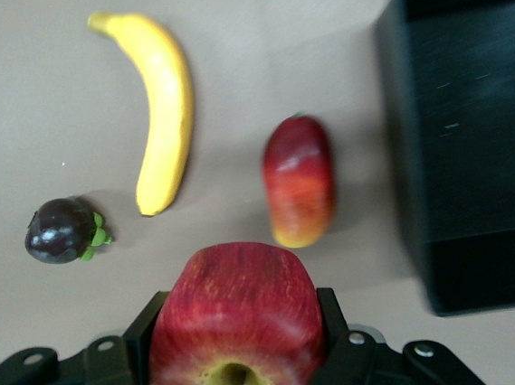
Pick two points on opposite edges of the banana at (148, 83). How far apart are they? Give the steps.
Physical span ≈ 16.1 cm
Endpoints: (129, 13), (177, 189)
Apparent span = √((177 − 129)² + (189 − 13)²) = 182 px
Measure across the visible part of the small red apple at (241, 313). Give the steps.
Physical span ≈ 5.7 cm
Endpoints: (159, 313), (320, 313)
Apparent span = 320 − 159 = 161 px
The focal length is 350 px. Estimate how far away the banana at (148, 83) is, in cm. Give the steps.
Depth = focal length × physical span ÷ apparent span = 350 × 16.1 ÷ 182 = 31.0 cm
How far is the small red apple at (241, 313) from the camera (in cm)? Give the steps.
Depth = focal length × physical span ÷ apparent span = 350 × 5.7 ÷ 161 = 12.4 cm
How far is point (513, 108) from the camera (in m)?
0.315
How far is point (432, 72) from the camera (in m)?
0.312
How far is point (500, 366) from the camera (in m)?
0.384
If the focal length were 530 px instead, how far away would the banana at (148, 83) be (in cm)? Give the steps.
Depth = focal length × physical span ÷ apparent span = 530 × 16.1 ÷ 182 = 46.9 cm
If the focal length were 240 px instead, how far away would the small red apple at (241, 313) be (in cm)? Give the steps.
Depth = focal length × physical span ÷ apparent span = 240 × 5.7 ÷ 161 = 8.5 cm
